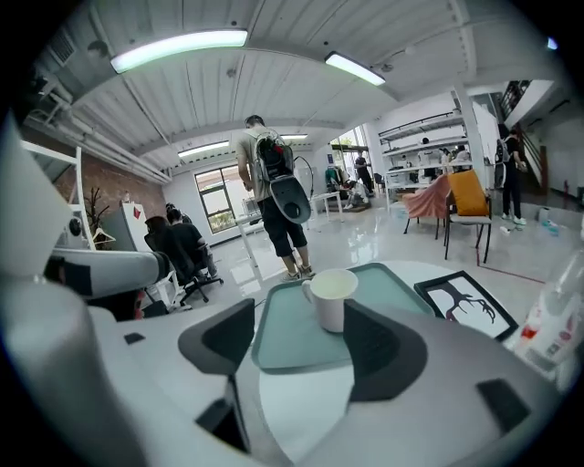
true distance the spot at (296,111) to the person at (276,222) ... 117.9 in
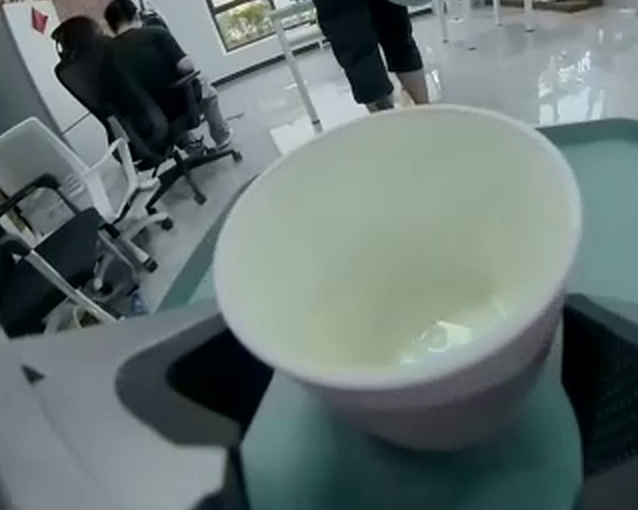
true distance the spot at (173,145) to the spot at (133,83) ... 15.1 in
